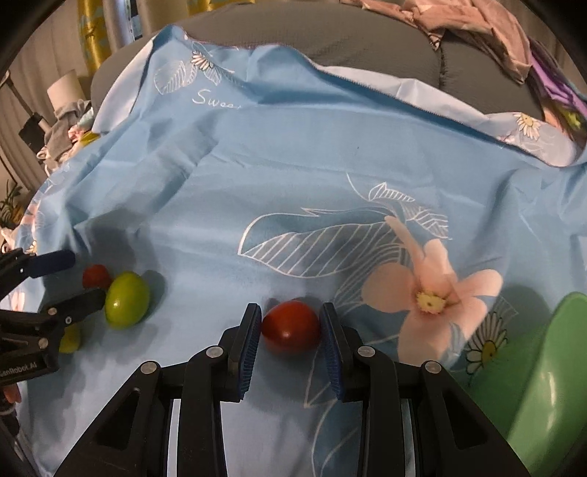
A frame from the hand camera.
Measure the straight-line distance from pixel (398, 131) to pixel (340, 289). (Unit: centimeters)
about 24.3 cm
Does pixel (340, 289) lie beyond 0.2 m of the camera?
nope
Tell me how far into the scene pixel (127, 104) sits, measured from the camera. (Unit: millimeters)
about 299 mm
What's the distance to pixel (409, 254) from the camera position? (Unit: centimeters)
about 12.0 cm
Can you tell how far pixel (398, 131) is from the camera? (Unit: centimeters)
about 24.6 cm
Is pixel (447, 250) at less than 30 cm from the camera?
yep
